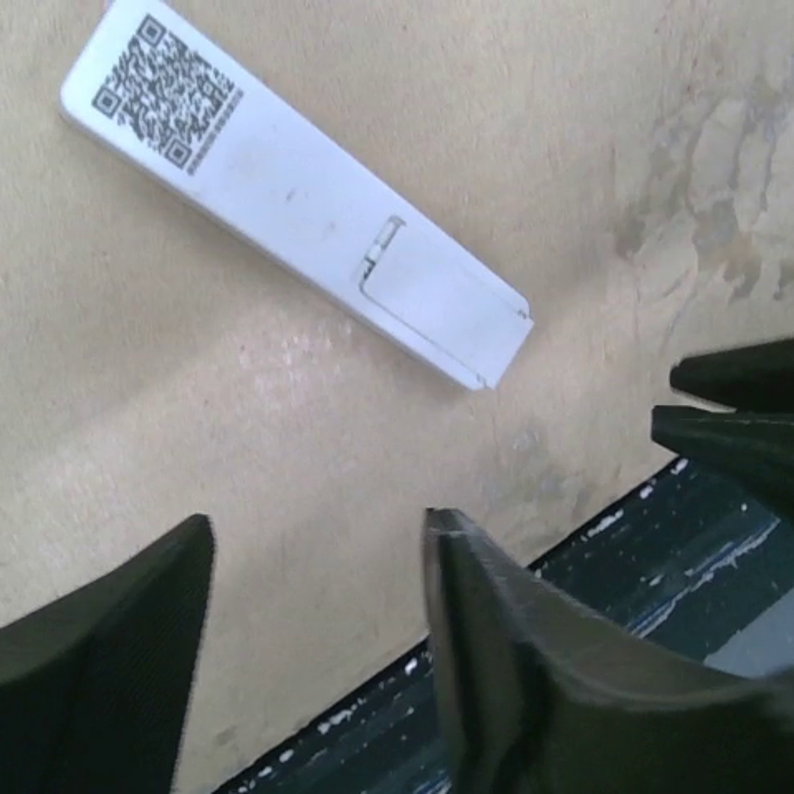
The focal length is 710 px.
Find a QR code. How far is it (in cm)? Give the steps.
Pixel: (166, 95)
Edges: (139, 137), (198, 54)
Span in the image = √((198 - 139)² + (137 - 54)²) = 102 px
Real span ≈ 2.5 cm
Depth = focal length × real span / span in the image = 710 × 2.5 / 102 = 17.4 cm
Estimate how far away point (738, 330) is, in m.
0.309
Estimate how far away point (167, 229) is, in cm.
20.1
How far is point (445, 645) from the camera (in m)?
0.124
